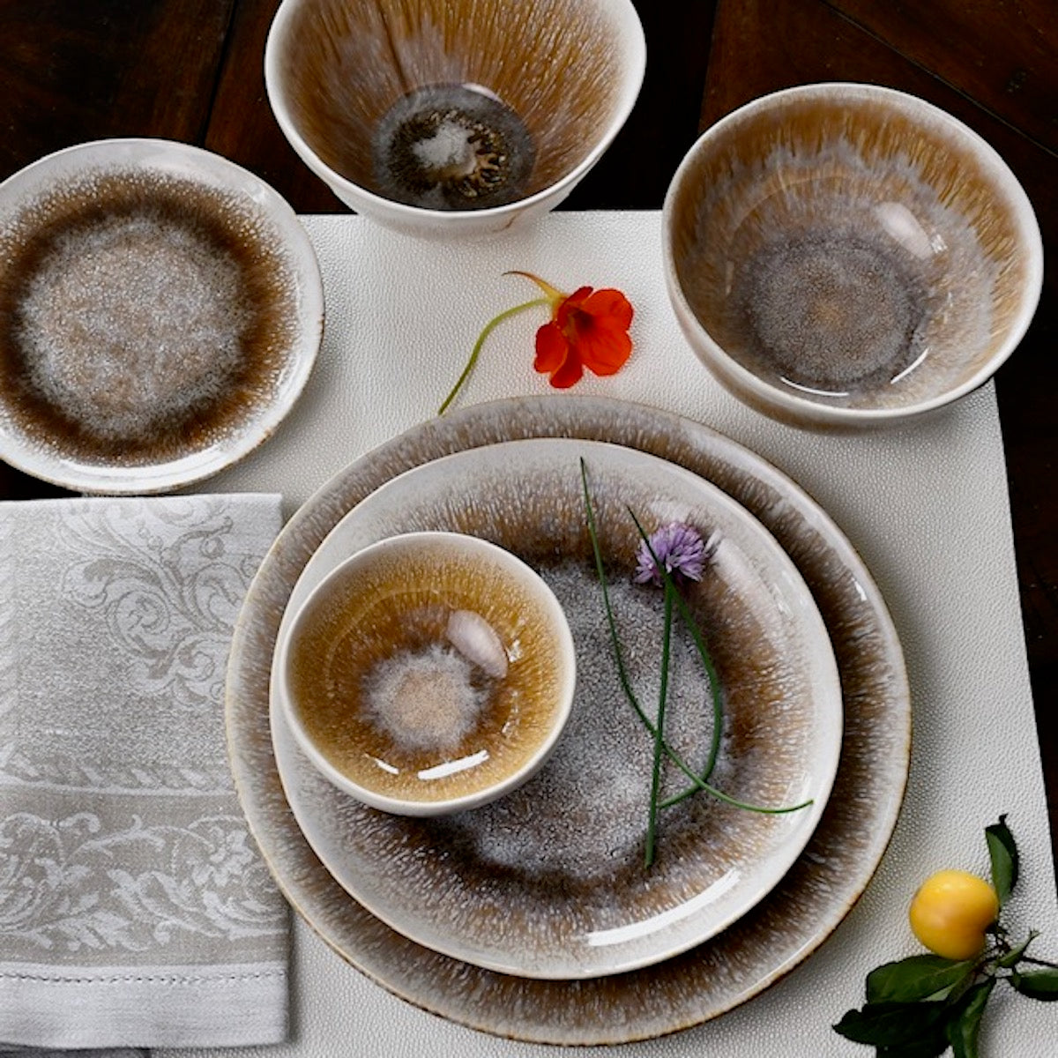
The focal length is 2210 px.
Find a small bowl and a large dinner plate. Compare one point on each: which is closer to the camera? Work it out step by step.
Small bowl: at (850, 255), depth ≈ 95.8 cm
Large dinner plate: at (745, 936), depth ≈ 86.5 cm
Compare the depths: 86.5 < 95.8
Closer to the camera: large dinner plate
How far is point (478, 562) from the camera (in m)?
0.882
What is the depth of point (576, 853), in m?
0.879
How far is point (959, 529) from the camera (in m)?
0.945
